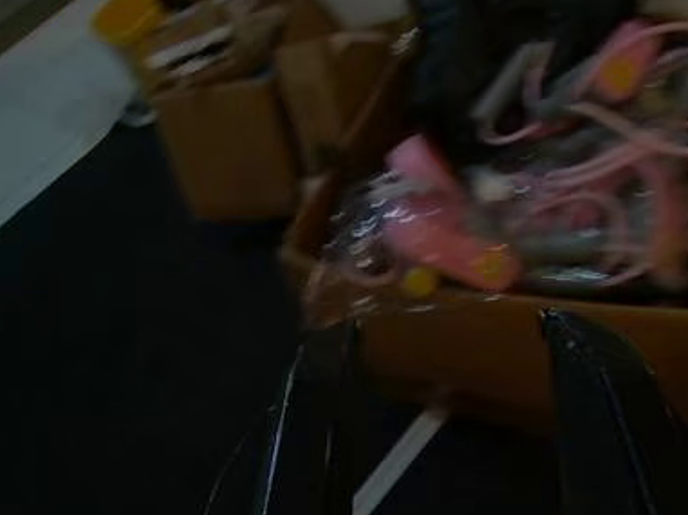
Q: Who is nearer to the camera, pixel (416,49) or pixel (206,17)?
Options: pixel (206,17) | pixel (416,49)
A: pixel (416,49)
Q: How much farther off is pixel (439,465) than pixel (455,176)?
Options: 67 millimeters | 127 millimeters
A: 127 millimeters
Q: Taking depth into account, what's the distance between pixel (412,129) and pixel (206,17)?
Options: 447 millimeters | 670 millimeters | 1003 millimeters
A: 447 millimeters
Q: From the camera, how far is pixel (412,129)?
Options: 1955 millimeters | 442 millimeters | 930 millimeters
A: 930 millimeters
